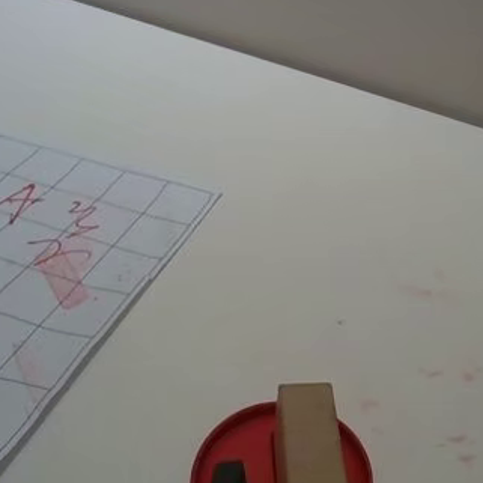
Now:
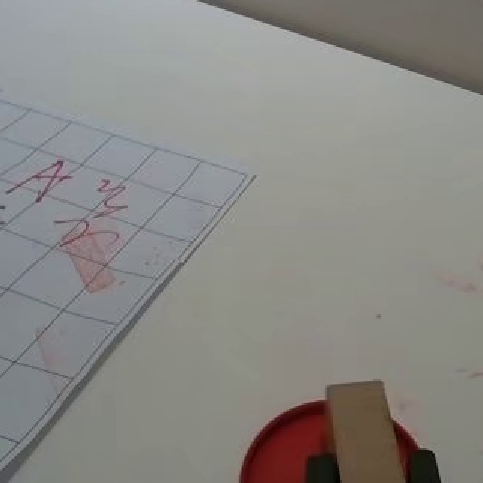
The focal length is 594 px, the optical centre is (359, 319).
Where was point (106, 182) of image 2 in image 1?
[77, 204]
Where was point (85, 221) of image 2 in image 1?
[57, 241]
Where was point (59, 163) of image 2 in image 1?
[30, 186]
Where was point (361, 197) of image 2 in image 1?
[322, 212]
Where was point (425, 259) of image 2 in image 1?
[383, 268]
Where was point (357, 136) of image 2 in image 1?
[317, 154]
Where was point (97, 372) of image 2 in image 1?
[73, 382]
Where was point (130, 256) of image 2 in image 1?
[102, 273]
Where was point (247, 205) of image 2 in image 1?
[214, 222]
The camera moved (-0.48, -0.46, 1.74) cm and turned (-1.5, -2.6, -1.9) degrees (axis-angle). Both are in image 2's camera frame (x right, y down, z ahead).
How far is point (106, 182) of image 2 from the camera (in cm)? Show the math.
Match in image 1: (77, 204)
Lens distortion: small
With the camera's turn undone = (77, 204) rotated by (1.5, 2.6, 1.9) degrees = (112, 182)
Shift in x = 112 - 106 = 6 px, too small to triangulate
Depth by eye ≈ 29.5 cm
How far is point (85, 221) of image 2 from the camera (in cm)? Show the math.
Match in image 1: (57, 241)
Lens distortion: small
With the camera's turn undone = (57, 241) rotated by (1.5, 2.6, 1.9) degrees = (92, 218)
Shift in x = 92 - 85 = 7 px, too small to triangulate
Depth by eye ≈ 27.5 cm
